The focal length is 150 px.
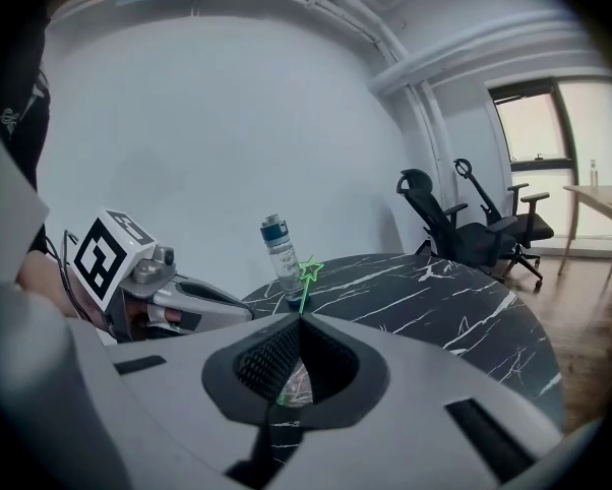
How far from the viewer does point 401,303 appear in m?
0.311

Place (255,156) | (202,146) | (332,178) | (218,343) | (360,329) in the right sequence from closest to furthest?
(218,343), (360,329), (202,146), (255,156), (332,178)

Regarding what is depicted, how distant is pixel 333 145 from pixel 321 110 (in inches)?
10.77

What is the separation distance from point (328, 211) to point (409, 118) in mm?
1689

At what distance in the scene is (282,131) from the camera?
0.705m

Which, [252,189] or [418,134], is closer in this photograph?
[252,189]

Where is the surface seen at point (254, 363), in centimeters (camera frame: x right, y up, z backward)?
(-2.4, -5.5, -6.0)

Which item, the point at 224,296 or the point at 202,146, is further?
the point at 202,146

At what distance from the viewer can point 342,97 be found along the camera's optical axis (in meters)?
0.915

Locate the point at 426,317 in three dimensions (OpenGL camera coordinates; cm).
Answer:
(24.0, -14.7, -24.8)

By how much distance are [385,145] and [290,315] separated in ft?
5.585

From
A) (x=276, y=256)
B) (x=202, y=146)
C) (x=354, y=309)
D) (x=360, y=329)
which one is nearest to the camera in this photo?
(x=360, y=329)

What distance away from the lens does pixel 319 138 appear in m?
0.834

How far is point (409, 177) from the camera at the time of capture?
82.5cm

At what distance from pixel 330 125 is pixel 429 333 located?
3.861 ft

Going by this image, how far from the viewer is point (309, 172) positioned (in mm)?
815

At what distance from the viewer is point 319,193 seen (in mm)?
862

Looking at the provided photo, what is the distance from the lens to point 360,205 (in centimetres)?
105.5

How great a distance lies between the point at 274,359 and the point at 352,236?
1.018 meters

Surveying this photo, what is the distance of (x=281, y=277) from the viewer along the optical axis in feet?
1.362

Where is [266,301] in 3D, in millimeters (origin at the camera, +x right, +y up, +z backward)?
(-131, -190, -493)

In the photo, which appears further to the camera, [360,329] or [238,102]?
[238,102]

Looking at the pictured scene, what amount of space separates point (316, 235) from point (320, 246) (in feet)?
0.233
